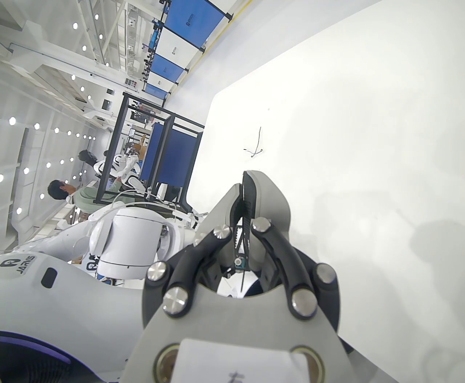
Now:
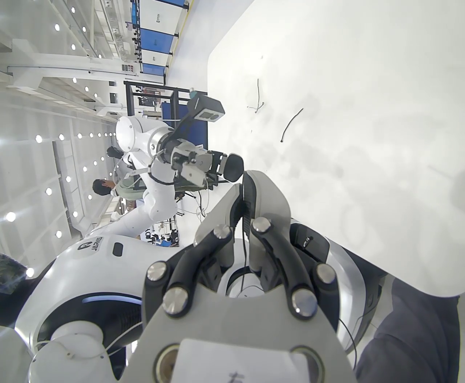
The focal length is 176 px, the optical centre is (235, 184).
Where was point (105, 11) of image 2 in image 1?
[126, 29]
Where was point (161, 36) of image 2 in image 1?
[172, 66]
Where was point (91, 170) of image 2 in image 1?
[54, 168]
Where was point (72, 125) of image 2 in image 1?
[52, 118]
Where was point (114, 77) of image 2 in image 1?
[115, 86]
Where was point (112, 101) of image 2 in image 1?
[103, 107]
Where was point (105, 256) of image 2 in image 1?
[31, 285]
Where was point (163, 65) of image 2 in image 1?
[166, 90]
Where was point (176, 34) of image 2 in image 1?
[187, 69]
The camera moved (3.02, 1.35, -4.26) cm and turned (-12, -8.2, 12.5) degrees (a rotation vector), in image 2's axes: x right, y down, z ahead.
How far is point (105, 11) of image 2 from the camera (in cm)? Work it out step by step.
Same point in image 1: (126, 29)
Lens distortion: too large to triangulate
Depth ~ 373.0 cm
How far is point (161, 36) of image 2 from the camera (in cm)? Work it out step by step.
Same point in image 1: (172, 66)
Lens distortion: too large to triangulate
Depth ~ 387.1 cm
